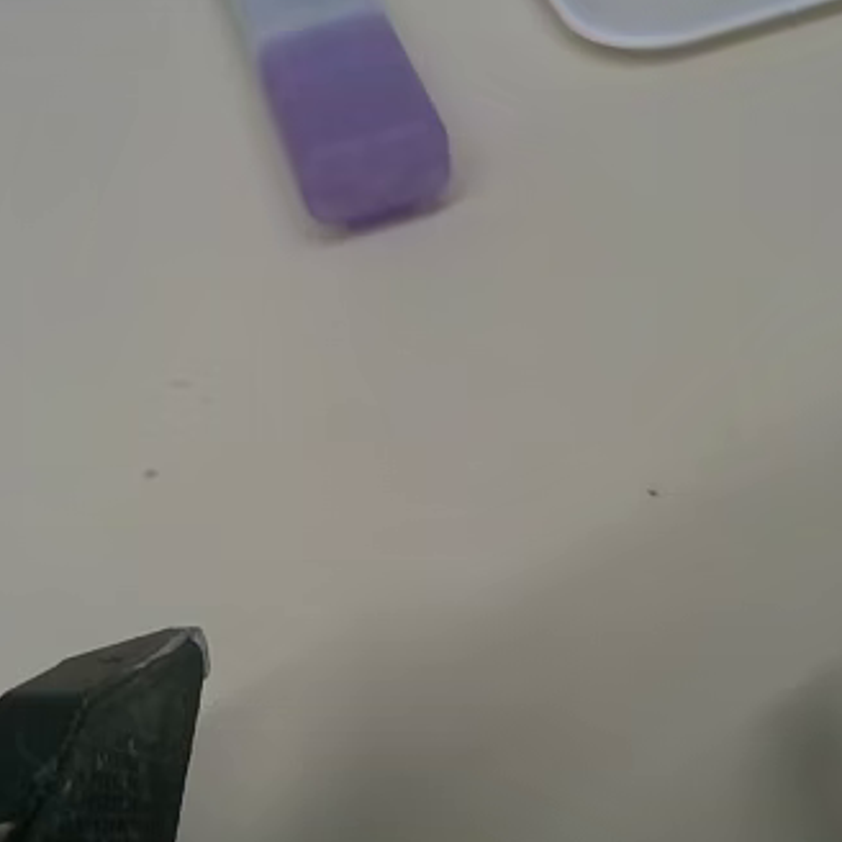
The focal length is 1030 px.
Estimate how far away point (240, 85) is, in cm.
20.9
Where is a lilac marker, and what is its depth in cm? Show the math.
Position in the image: (355, 116)
Opposite edges: (268, 98), (403, 48)
Apparent size = sqrt((403 - 268)**2 + (98 - 48)**2) = 144 px
Real size ~ 2.6 cm
Depth = focal length * real size / apparent size = 1030 * 2.6 / 144 = 18.6 cm
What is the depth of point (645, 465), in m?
0.150
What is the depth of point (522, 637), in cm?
13.6
